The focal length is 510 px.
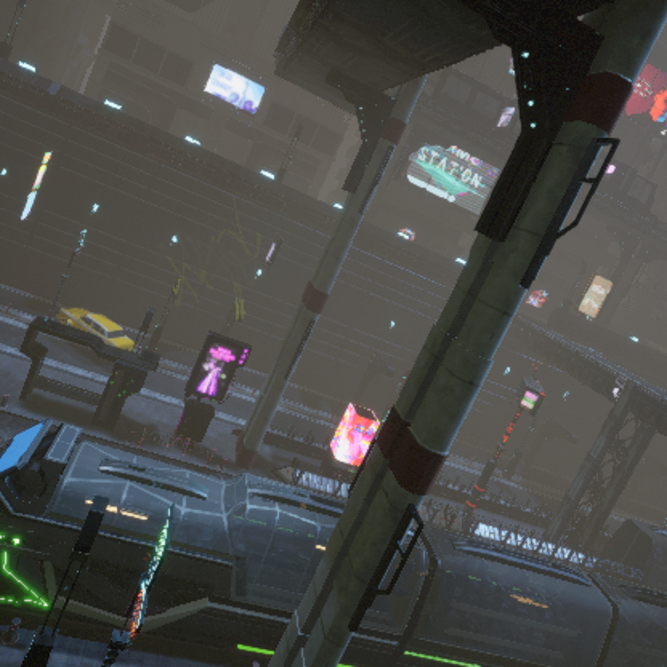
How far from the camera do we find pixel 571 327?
46.1 meters

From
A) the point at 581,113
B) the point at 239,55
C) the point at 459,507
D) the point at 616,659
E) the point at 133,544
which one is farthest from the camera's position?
the point at 239,55

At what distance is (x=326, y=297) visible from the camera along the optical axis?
83.3ft

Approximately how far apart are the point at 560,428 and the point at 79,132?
44614 mm

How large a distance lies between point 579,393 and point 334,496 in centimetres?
3005

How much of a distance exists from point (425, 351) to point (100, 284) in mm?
30056

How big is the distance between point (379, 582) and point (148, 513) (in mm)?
7008

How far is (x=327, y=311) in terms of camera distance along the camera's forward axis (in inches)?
1601

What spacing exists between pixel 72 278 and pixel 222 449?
58.1 feet

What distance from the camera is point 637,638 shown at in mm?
23424

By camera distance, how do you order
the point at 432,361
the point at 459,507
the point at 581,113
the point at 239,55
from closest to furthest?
the point at 581,113, the point at 432,361, the point at 459,507, the point at 239,55

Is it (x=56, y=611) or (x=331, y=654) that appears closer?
(x=331, y=654)

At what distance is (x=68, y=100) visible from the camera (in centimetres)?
3223

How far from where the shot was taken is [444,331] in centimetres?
1293

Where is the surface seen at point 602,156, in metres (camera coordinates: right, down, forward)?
(22.32, -14.87, 41.42)

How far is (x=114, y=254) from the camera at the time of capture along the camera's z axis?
1405 inches

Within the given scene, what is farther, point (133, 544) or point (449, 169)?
point (449, 169)

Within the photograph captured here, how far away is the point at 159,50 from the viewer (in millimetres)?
44591

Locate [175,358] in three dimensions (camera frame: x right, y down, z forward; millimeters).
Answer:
(-11112, 1541, 36368)

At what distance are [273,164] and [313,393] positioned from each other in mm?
23694

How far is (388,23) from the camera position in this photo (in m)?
14.8

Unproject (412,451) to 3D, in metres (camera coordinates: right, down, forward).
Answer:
(1.83, 2.64, 12.41)

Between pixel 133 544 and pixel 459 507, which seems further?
pixel 459 507
